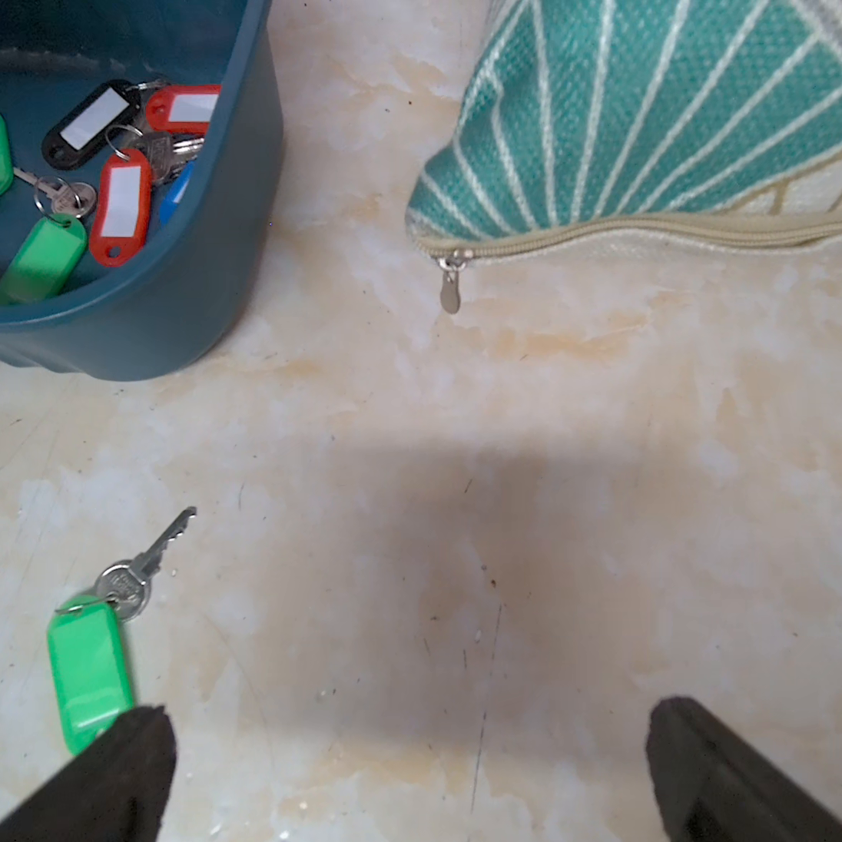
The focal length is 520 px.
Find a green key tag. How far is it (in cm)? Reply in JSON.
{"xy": [55, 244], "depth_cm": 20.9}
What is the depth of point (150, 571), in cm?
18.1
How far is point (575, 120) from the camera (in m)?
0.11
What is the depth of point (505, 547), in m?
0.18
